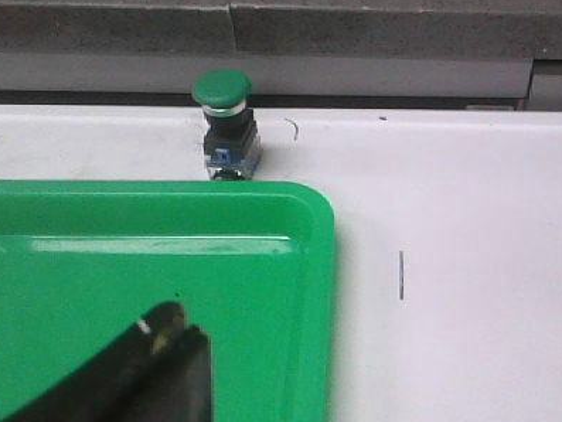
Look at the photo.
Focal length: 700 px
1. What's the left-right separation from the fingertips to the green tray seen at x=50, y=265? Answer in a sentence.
The lateral offset of the green tray seen at x=50, y=265 from the gripper fingertips is 8.4 inches to the left.
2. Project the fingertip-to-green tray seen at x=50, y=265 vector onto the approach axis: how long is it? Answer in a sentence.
Ignoring sideways offset, the green tray seen at x=50, y=265 is ahead of the fingertips along the tool axis by 11.4 inches.
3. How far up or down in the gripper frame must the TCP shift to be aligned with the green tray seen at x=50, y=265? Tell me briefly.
You'd move 5.8 inches down.
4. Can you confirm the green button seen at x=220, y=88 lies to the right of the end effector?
no
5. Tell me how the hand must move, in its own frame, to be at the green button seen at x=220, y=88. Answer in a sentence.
Go 4.5 inches to the left, 1.9 inches down and 13.7 inches forward.
